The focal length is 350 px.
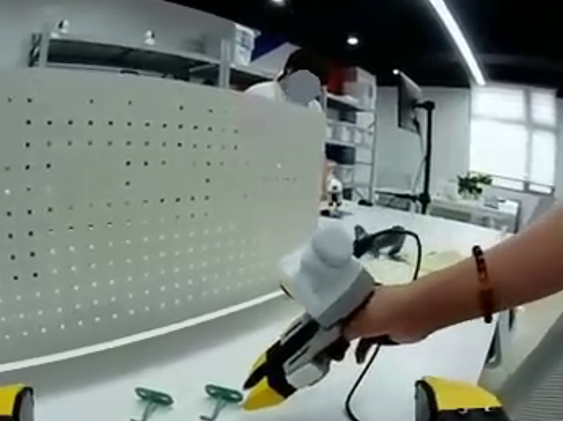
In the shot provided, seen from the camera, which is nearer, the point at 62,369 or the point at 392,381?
the point at 62,369

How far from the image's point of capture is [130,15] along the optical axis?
101.21 inches

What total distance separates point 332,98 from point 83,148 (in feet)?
13.647

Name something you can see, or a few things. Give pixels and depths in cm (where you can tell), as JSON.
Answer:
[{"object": "white perforated mounting plate", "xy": [96, 220], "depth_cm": 37.6}, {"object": "black cable", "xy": [349, 407]}]

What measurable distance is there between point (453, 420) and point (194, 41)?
3.677 m

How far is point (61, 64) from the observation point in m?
2.143

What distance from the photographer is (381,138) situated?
5.516m

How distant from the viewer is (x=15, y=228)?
299mm

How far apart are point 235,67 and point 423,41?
10.499 feet

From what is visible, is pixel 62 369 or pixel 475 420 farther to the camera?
pixel 62 369

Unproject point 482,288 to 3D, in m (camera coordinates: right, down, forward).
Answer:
(0.169, 0.060, 0.244)

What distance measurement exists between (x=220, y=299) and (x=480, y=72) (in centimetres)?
528.6

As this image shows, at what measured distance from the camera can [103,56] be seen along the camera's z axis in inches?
87.31

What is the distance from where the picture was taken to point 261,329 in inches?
20.84

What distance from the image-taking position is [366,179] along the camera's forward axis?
5.135 m

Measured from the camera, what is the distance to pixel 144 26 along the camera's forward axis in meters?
2.695

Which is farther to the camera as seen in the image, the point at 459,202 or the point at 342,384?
the point at 459,202

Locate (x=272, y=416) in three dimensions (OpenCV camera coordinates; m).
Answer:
(-0.001, 0.224, 0.327)
